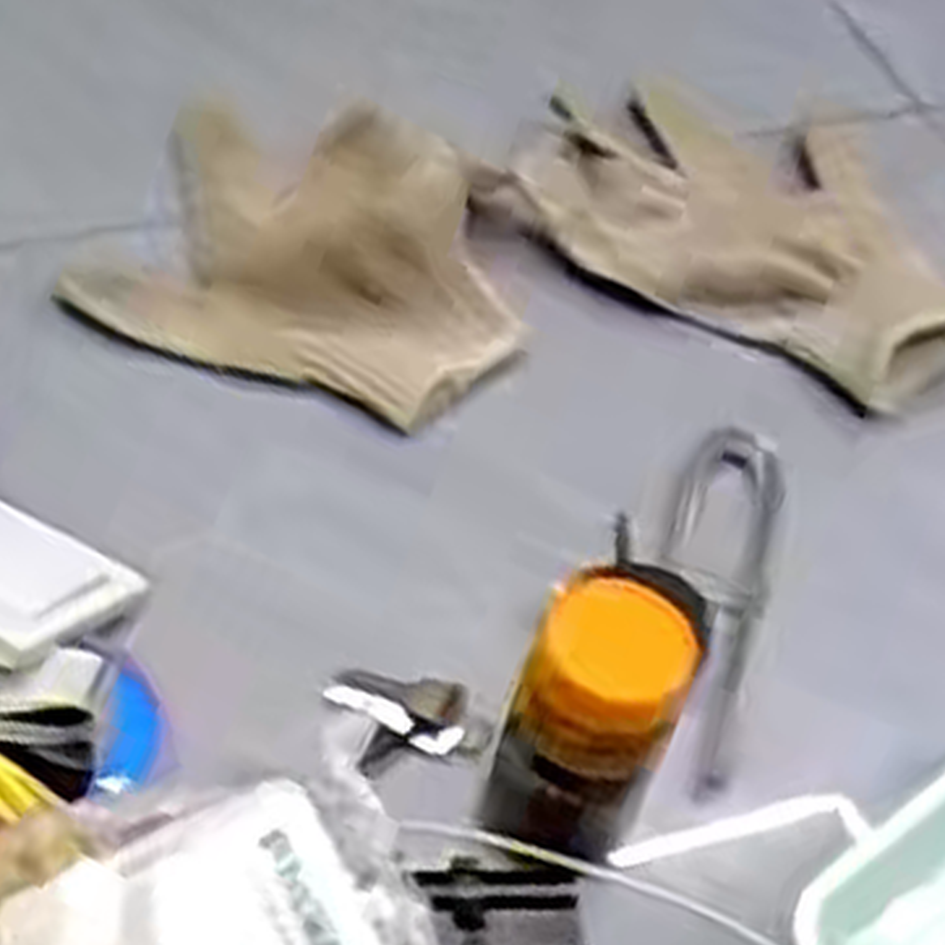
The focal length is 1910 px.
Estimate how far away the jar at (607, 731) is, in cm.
53.4
